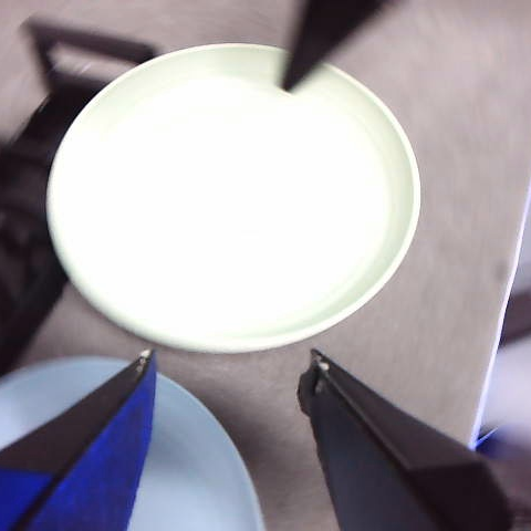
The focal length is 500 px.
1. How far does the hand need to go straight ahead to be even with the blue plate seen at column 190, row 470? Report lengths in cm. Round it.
10 cm
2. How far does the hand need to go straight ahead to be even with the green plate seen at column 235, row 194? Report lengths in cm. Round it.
19 cm
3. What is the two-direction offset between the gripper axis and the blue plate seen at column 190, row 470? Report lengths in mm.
Left: 22 mm, down: 126 mm
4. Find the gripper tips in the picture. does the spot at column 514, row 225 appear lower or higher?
Higher
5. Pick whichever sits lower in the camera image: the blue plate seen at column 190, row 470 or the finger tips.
The blue plate seen at column 190, row 470
